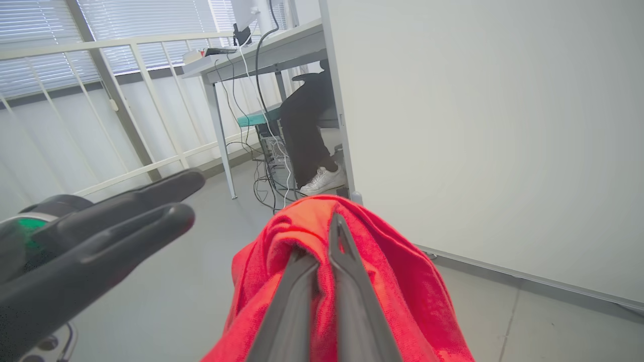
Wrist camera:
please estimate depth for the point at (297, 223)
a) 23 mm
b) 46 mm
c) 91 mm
c
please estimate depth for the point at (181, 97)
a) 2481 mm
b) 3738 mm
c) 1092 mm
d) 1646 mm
a
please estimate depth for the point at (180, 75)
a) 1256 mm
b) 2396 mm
b
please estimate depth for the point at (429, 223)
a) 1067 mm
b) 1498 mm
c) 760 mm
c
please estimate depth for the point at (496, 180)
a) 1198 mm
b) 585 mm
b
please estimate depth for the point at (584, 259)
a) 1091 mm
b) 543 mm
b
